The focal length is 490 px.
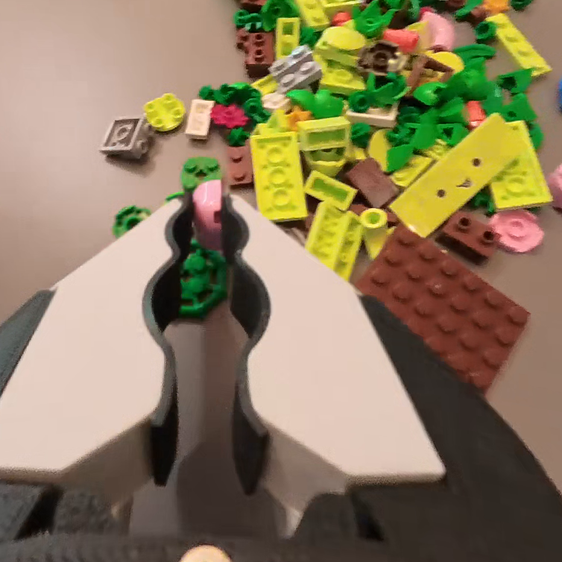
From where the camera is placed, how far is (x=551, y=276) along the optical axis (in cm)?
17.4

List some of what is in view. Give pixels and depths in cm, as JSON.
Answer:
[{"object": "grey table", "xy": [31, 64], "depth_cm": 19.0}]

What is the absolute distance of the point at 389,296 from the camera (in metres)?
0.158

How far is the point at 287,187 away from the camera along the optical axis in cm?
16.9

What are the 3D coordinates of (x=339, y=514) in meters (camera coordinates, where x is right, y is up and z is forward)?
(0.006, -0.028, 0.063)

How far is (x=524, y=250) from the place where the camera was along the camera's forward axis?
0.173 metres

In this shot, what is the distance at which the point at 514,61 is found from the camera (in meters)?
0.199

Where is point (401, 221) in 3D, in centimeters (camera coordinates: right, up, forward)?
(3.8, 2.1, 17.0)

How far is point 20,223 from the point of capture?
0.168 meters

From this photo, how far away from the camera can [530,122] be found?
189mm

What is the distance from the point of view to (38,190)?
0.173 meters
